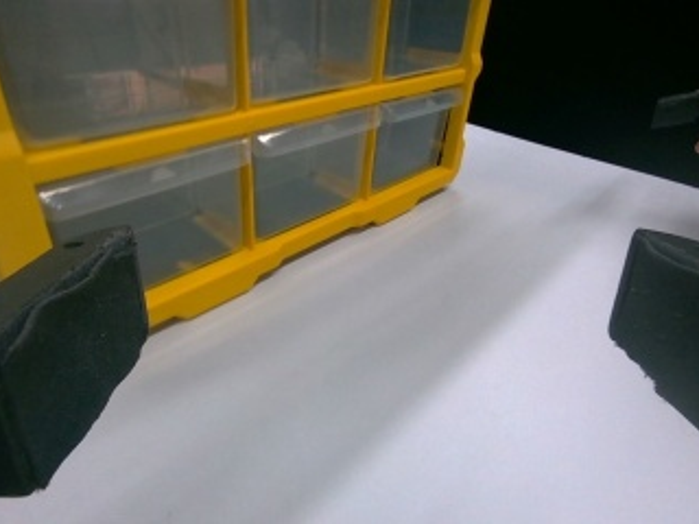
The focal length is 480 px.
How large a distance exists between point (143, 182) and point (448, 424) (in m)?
0.20

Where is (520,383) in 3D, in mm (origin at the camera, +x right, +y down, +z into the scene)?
(101, 71, 279)

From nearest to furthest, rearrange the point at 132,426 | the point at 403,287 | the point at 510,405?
the point at 132,426 → the point at 510,405 → the point at 403,287

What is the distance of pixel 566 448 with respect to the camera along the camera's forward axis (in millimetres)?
242

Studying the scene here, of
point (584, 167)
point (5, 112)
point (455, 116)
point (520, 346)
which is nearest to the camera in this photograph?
point (5, 112)

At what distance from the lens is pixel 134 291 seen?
0.09 metres

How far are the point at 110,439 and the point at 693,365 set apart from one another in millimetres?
237

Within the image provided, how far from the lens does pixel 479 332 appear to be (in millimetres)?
313

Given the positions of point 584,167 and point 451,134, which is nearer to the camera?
point 451,134

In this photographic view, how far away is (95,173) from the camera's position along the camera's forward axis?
0.23 metres

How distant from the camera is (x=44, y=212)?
210 millimetres

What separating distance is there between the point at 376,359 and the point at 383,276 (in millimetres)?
89

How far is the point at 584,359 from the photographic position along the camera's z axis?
11.79 inches

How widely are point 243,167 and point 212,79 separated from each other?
0.184ft

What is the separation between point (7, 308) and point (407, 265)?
326mm

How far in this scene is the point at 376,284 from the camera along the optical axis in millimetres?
350

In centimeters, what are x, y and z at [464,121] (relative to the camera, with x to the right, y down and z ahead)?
(11.0, -13.5, 45.5)

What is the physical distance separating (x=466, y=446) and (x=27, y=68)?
0.26 meters

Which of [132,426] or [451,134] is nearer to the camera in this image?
[132,426]

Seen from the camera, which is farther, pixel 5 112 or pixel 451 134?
pixel 451 134

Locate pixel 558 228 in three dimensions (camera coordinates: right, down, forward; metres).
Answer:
(0.197, -0.032, 0.448)

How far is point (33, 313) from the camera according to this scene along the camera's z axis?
64 mm

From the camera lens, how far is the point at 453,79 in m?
0.42
